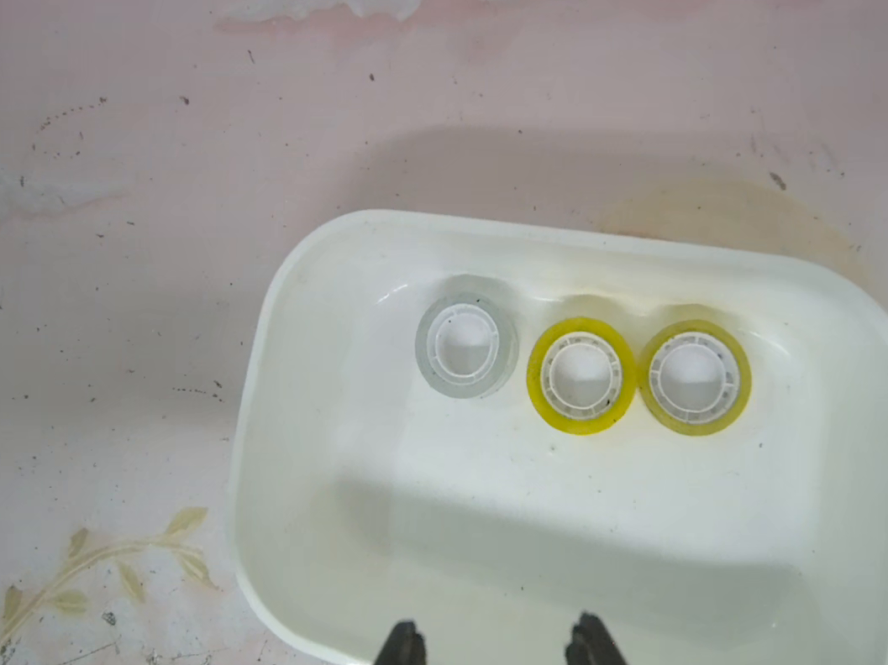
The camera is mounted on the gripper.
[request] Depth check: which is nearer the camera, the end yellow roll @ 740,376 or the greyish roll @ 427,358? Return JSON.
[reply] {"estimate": "end yellow roll"}
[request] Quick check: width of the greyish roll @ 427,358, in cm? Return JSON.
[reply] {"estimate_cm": 5.1}
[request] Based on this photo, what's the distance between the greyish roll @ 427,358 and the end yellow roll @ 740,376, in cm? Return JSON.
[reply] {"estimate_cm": 14.5}
